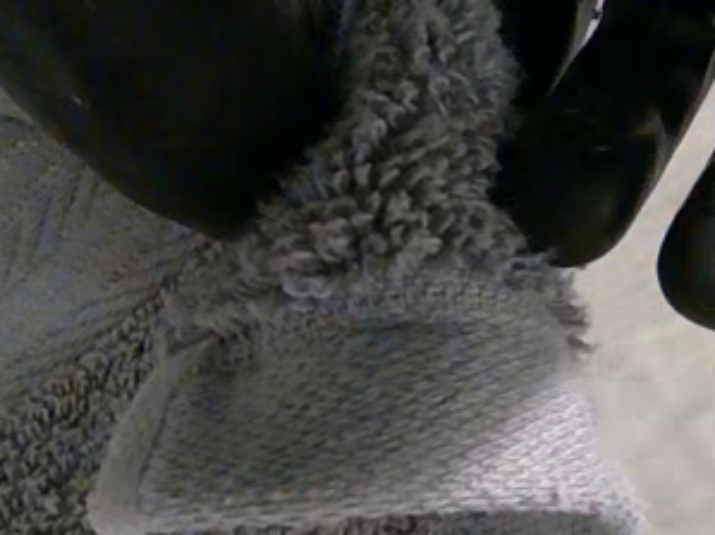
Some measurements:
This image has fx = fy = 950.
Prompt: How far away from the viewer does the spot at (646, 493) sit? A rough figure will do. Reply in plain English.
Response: Maybe 65 centimetres.

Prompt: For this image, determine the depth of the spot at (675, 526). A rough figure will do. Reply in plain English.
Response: I'd estimate 64 centimetres.

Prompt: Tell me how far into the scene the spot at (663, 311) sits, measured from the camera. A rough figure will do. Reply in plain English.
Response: Roughly 64 centimetres.

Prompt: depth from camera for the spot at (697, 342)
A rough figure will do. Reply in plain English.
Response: 63 centimetres or so.

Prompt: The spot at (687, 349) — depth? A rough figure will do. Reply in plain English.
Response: Looks like 64 centimetres.

